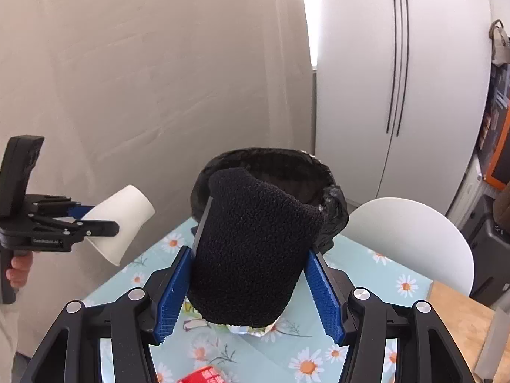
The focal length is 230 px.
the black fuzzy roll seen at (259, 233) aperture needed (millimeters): 53
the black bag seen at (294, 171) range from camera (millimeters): 463
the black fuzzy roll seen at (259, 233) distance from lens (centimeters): 10.2
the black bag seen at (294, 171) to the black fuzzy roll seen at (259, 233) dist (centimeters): 37.8
